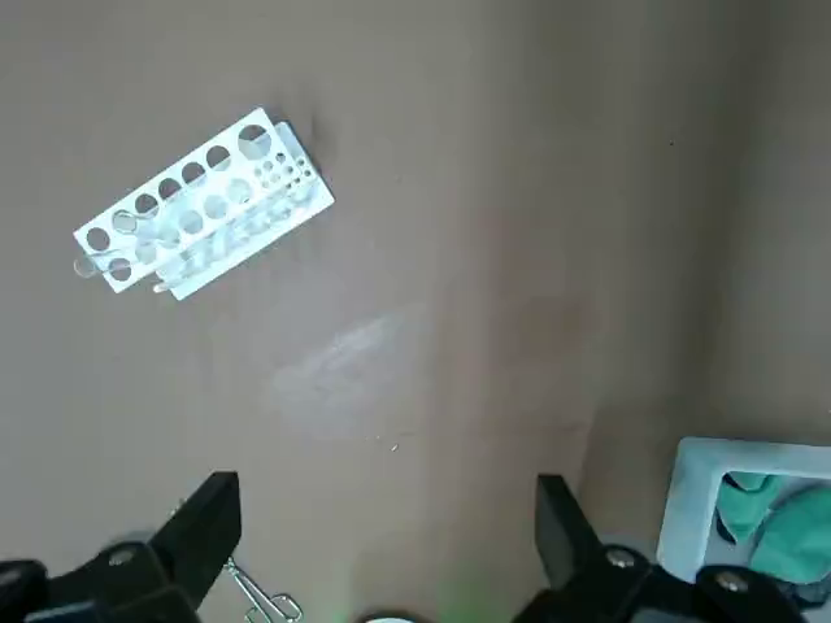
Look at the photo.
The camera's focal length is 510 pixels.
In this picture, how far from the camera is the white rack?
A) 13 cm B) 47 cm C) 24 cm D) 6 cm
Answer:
B
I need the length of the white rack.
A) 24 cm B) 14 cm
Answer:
A
